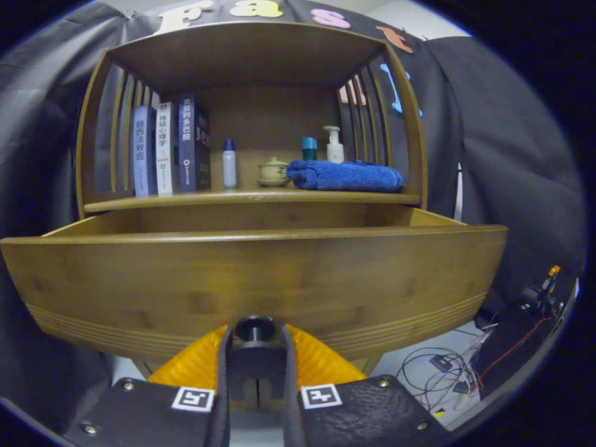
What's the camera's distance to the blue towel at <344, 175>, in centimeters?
35.1
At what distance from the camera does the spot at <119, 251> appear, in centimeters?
11.9
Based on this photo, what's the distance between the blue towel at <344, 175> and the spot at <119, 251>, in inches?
12.6
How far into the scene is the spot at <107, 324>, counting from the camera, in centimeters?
12.6
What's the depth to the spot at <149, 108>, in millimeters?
379
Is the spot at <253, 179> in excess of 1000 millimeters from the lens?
No
